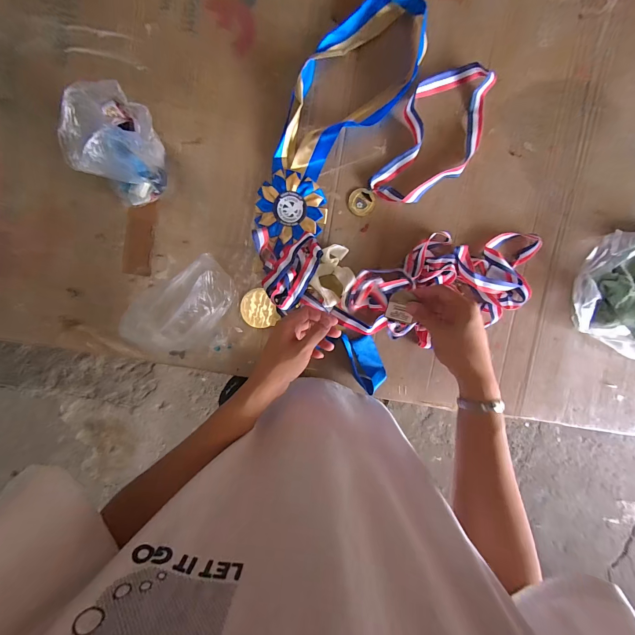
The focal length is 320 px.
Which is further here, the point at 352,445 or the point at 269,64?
the point at 269,64

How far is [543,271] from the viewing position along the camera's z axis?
0.596m

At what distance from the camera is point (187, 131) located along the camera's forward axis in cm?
56.4

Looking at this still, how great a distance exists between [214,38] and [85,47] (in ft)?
0.739

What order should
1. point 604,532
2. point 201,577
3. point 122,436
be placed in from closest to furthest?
point 201,577 → point 122,436 → point 604,532

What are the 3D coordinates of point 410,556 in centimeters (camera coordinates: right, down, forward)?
(7.6, 19.3, 25.5)

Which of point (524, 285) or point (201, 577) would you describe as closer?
point (201, 577)

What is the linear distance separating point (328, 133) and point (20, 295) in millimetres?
645

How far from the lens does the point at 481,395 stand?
36.1cm

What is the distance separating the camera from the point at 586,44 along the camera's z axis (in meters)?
0.565

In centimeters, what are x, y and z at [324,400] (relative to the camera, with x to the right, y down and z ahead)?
(1.1, 12.8, 48.3)

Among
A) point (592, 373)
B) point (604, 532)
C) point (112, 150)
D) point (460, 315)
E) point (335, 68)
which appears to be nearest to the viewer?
point (460, 315)

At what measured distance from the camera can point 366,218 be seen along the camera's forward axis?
57.7 cm

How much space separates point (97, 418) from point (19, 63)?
49.90 inches

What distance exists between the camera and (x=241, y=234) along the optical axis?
57.1cm

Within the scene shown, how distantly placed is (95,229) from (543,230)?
32.37 inches

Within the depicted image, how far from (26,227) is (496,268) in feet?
2.840

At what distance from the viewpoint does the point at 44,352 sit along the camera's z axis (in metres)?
1.302

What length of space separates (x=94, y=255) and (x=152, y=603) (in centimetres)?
56.4

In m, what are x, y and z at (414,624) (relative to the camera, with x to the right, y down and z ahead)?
(0.063, 0.200, 0.205)

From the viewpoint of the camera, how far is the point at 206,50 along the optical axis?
21.96 inches

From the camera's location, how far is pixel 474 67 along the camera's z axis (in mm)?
544

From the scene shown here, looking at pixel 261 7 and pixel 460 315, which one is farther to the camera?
pixel 261 7
